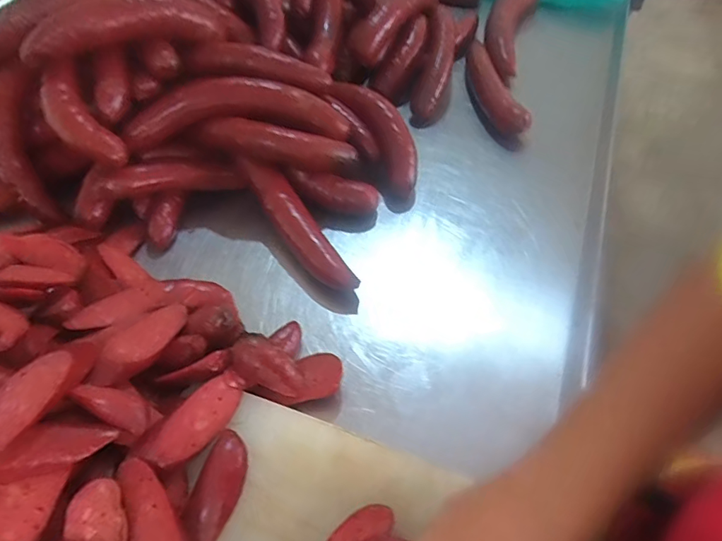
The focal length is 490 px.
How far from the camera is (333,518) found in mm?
342

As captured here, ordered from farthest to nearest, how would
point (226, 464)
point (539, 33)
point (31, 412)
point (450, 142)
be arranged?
point (539, 33) → point (450, 142) → point (226, 464) → point (31, 412)

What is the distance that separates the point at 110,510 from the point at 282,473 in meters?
0.112

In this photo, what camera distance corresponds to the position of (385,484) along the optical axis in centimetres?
35.3

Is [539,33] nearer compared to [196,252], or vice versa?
[196,252]

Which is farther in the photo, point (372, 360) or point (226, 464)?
point (372, 360)

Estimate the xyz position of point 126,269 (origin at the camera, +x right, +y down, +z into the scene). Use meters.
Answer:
(-0.231, -0.001, 0.484)

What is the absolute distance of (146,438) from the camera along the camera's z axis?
0.350m

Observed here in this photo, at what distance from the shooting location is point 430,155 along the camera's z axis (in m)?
0.626

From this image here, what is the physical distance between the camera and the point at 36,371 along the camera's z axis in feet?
1.086

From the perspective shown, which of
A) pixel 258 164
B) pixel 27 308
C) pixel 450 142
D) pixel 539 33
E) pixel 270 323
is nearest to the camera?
pixel 27 308

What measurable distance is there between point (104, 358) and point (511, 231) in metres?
0.418

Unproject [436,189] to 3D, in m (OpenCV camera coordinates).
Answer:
(0.089, -0.096, 0.585)

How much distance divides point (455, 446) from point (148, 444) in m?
0.233

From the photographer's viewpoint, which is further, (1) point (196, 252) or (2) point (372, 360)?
(1) point (196, 252)

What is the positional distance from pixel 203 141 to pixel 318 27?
0.813ft

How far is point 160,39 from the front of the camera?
532 millimetres

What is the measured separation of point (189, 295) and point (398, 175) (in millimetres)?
265

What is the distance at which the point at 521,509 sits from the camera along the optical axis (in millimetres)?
258

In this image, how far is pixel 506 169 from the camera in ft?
1.991

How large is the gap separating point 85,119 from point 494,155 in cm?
46.5

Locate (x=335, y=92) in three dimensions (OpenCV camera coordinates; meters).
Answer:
(-0.031, -0.215, 0.597)

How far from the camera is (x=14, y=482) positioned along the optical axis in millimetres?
306
